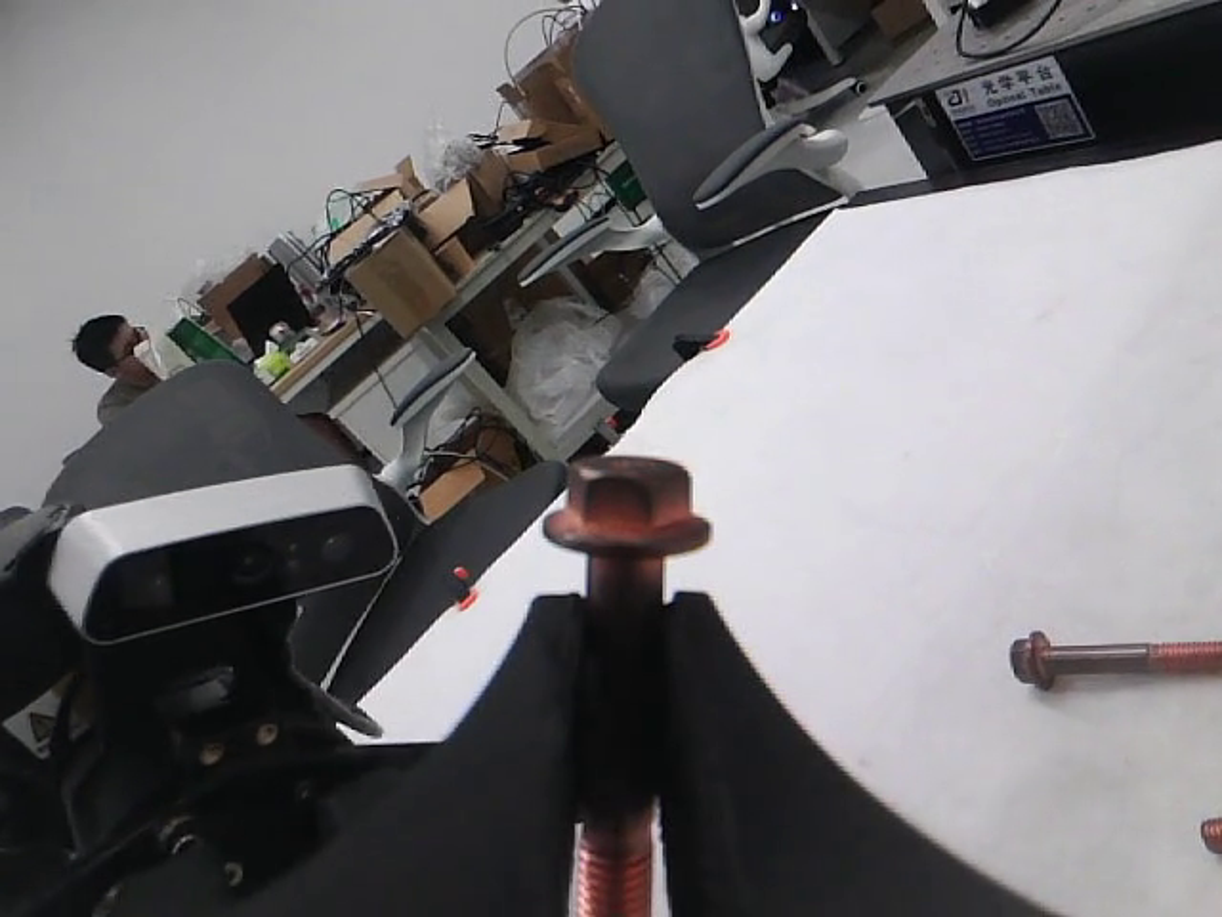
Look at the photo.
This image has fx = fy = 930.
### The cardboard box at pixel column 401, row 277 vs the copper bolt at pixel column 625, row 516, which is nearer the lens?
The copper bolt.

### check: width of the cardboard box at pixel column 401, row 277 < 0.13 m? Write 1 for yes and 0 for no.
0

